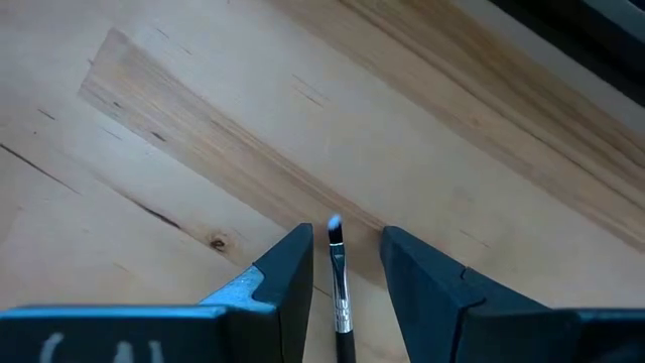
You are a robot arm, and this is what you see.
Q: my fingertips and the dark-handled brush at (339,287): how far apart? Answer in inches. Answer in a sentence.
A: Measured from the fingertips, the dark-handled brush at (339,287) is 0.6 inches away.
